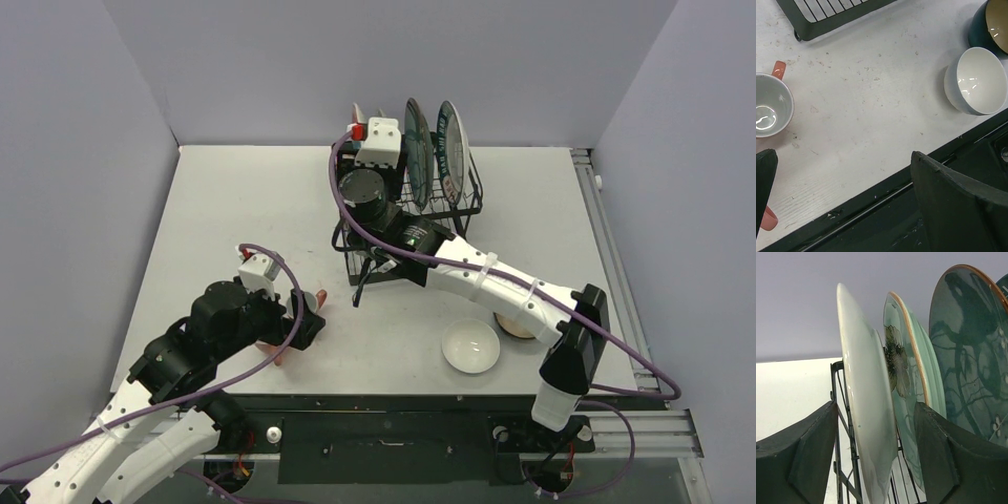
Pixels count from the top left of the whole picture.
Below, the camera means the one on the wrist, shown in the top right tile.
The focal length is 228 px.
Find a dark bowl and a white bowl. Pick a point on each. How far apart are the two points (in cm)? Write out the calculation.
Dark bowl: pixel (1002, 27), depth ≈ 46.0 cm
White bowl: pixel (976, 79), depth ≈ 42.5 cm
Difference in the image plane ≈ 13.6 cm
Depth difference = 46.0 - 42.5 = 3.5 cm
Total distance = √(difference in the image plane² + depth difference²) = √(13.6² + 3.5²) = 14.0 cm
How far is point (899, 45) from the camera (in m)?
0.411
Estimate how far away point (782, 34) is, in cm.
34.0
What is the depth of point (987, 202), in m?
0.067
